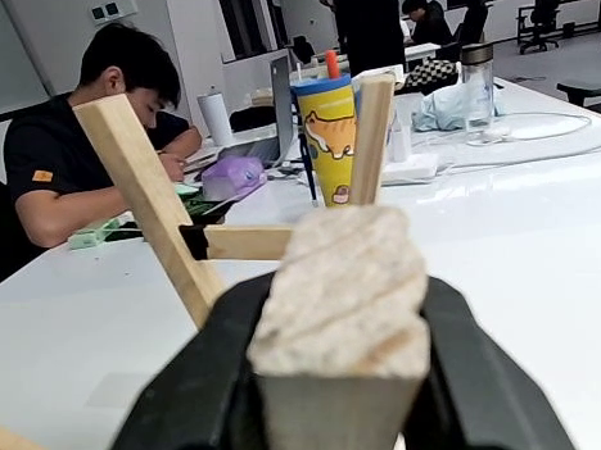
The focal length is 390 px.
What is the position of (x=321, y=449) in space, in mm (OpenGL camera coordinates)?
(4, -40, -66)

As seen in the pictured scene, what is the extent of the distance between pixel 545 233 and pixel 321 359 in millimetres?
491

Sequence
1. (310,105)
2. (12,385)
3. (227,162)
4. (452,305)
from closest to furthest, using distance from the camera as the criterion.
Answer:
(452,305) → (12,385) → (310,105) → (227,162)

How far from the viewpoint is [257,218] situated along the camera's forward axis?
74.3 cm

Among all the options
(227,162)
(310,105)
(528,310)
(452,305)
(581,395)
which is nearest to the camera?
(452,305)

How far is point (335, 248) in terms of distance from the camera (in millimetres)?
76

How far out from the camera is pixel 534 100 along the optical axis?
3.369 feet

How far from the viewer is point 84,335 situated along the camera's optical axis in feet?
1.624

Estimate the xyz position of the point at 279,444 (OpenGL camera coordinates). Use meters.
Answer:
(-0.004, -0.039, -0.066)

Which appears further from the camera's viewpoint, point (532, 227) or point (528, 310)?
point (532, 227)

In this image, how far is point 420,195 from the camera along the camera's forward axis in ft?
2.145

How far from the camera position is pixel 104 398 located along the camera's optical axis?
379mm

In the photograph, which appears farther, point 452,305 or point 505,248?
point 505,248

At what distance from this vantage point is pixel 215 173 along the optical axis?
858 millimetres

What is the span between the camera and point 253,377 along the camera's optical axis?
60 millimetres

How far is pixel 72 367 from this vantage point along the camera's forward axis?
44.0 centimetres

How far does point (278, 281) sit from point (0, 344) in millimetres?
612

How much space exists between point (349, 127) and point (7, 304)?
59.8 centimetres

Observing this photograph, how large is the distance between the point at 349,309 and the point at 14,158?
1.064 m

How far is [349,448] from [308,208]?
0.670 m

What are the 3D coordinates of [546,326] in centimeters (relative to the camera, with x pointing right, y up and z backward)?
(21.4, -8.8, -32.1)

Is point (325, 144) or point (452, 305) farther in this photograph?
point (325, 144)

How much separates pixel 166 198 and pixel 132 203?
0.045 ft
